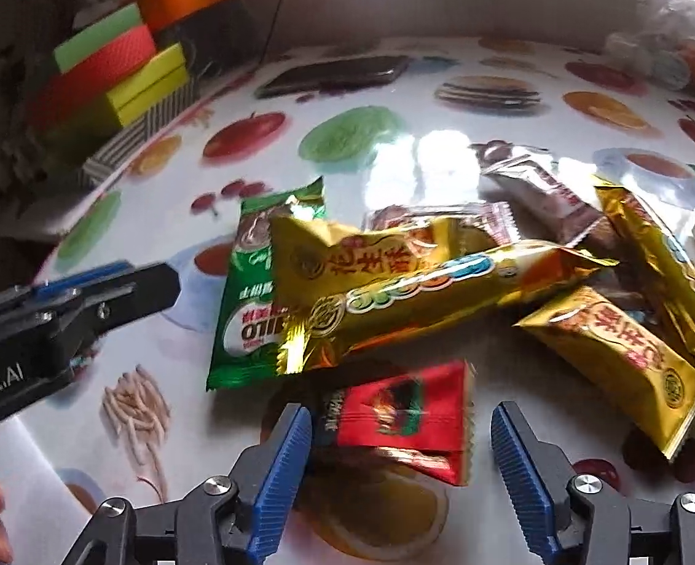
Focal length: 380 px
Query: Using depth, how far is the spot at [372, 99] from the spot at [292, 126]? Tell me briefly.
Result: About 7.5 centimetres.
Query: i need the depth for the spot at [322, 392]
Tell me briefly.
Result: I'd estimate 13.8 centimetres.
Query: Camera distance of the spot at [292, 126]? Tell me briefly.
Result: I'd estimate 30.9 centimetres.
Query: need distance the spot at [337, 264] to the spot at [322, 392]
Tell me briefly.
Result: About 5.0 centimetres.
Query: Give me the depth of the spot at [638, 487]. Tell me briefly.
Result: It's 8.4 centimetres away.
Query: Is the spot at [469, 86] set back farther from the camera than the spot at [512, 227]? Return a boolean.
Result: true
